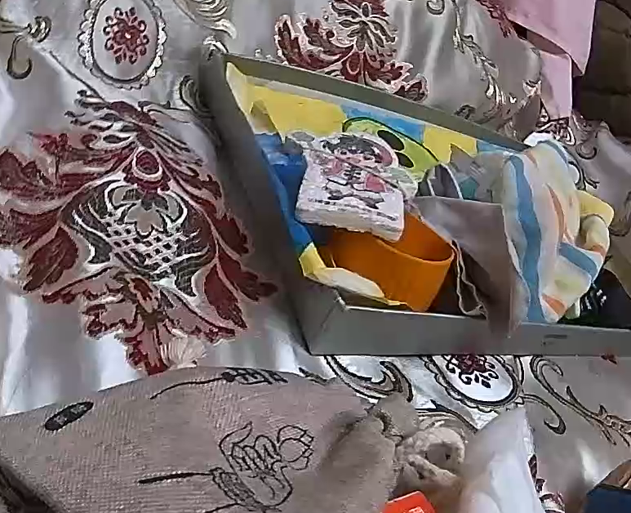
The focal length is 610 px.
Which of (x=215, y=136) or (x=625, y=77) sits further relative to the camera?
(x=625, y=77)

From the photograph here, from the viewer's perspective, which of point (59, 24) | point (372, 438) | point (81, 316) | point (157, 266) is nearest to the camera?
point (372, 438)

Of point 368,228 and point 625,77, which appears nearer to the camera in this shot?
point 368,228

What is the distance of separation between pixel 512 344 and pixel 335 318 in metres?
0.14

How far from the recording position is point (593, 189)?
0.71 m

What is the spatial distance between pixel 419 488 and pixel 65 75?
286 mm

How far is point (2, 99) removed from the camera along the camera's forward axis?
0.31m

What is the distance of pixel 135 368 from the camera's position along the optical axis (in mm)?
215

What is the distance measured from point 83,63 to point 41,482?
1.023 feet

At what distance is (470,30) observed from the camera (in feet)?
1.97

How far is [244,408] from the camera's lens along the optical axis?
17.4 centimetres

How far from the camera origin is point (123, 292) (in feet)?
0.77

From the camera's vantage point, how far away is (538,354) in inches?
14.94

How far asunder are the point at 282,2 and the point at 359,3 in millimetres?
82

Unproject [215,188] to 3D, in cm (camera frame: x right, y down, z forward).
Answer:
(-5.4, -3.8, 33.7)

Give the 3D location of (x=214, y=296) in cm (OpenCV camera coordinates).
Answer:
(-4.5, 1.8, 27.3)

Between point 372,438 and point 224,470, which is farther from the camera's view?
point 372,438

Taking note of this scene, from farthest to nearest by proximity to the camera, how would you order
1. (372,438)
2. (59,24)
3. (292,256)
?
(59,24) → (292,256) → (372,438)

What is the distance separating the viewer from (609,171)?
69.6 cm

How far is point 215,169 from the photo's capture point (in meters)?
0.35

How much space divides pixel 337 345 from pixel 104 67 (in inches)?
9.48

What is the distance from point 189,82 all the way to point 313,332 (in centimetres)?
23.0

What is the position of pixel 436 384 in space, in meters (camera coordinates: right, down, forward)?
(0.066, 0.066, 0.320)
